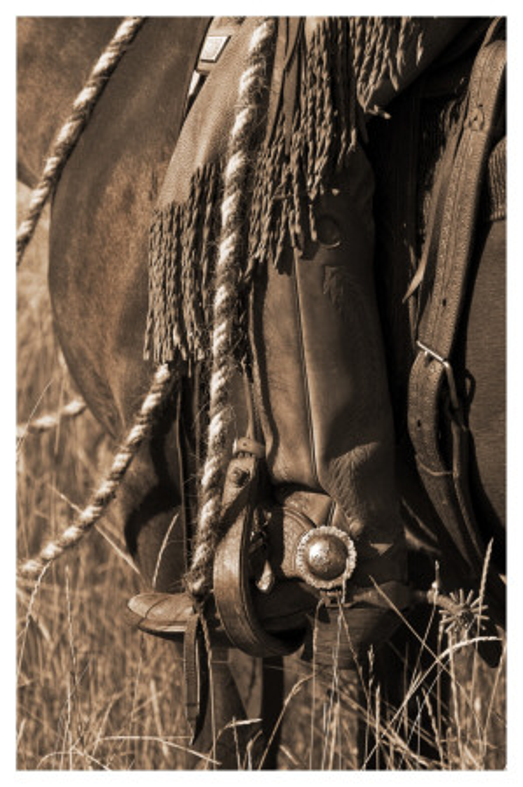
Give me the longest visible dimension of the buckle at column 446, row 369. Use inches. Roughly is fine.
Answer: 3 in
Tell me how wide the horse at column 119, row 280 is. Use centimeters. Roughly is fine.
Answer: 55 cm
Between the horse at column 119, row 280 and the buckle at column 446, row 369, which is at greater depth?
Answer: the horse
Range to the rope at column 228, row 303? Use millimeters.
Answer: 1597 mm
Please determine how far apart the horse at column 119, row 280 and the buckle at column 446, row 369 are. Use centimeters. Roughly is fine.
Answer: 41 cm
